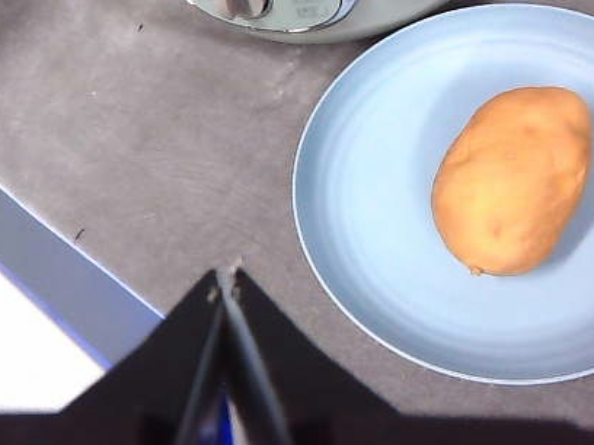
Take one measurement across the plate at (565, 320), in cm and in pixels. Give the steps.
Actual size ≈ 19.7 cm
Edges: (486, 6), (486, 380)
Size in pixels = 380 - 6 = 374 px
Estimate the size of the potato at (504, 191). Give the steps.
Actual size ≈ 9.2 cm
Edges: (465, 264), (561, 88)
Size in pixels = sqrt((561 - 465)^2 + (264 - 88)^2) = 200 px
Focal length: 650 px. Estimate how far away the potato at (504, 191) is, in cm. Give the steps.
Distance from the camera = focal length * actual size / size in pixels = 650 * 9.2 / 200 = 29.9 cm
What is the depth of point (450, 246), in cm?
31.0
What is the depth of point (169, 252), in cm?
40.4
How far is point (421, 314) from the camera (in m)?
0.331
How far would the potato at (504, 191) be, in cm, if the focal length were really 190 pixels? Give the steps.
Distance from the camera = focal length * actual size / size in pixels = 190 * 9.2 / 200 = 8.7 cm
